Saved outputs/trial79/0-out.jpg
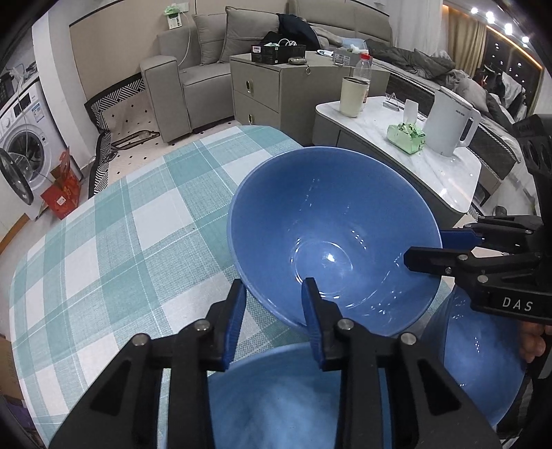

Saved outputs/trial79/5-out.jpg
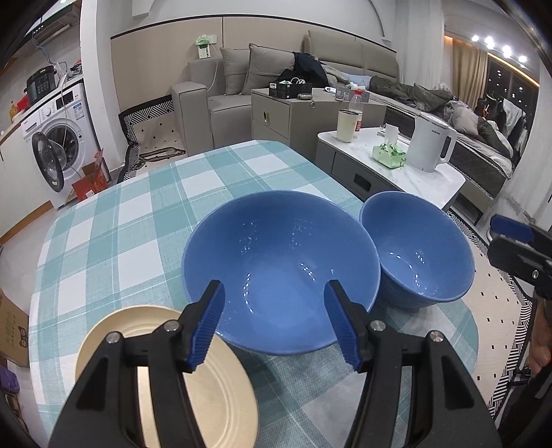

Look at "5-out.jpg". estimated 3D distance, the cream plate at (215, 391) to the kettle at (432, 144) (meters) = 0.954
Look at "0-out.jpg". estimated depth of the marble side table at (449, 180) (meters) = 0.454
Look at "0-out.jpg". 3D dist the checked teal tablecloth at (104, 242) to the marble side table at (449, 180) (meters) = 0.805
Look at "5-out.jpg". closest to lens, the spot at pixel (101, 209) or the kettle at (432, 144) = spot at pixel (101, 209)
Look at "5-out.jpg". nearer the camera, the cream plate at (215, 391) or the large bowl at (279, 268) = cream plate
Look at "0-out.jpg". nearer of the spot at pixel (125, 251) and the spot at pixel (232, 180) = spot at pixel (125, 251)
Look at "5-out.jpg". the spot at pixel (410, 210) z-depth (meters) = 0.260
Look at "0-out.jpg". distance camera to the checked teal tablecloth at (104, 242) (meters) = 0.225
